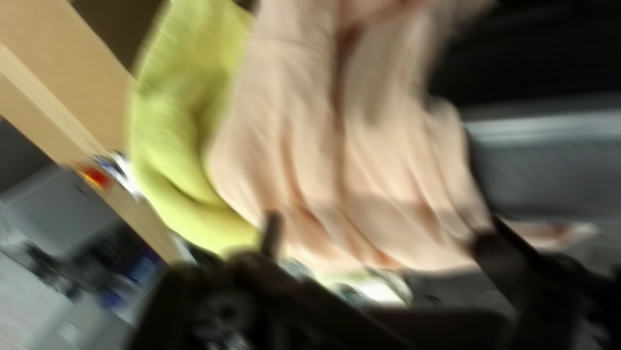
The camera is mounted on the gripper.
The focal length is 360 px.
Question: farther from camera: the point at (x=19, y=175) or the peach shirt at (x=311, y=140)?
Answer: The point at (x=19, y=175)

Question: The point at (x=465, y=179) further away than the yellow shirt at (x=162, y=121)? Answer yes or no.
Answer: No

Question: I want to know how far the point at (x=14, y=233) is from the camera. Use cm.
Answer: About 147.2 cm

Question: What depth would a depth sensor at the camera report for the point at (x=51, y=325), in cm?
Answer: About 318.2 cm

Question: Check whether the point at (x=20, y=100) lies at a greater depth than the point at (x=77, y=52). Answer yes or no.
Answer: Yes

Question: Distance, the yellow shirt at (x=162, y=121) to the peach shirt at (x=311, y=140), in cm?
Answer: About 10.5 cm

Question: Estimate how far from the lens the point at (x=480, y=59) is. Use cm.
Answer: About 41.3 cm

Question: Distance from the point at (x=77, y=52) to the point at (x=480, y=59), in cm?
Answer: About 41.8 cm

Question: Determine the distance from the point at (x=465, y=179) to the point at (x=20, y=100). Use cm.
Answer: About 54.0 cm

